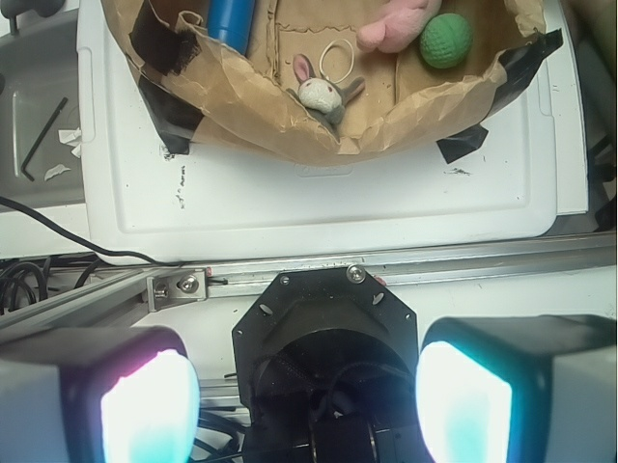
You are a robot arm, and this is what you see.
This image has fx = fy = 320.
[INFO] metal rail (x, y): (386, 270)
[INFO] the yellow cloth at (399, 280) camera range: yellow cloth not visible
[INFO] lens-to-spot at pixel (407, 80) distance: 10.1 inches
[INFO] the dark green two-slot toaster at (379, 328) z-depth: dark green two-slot toaster not found
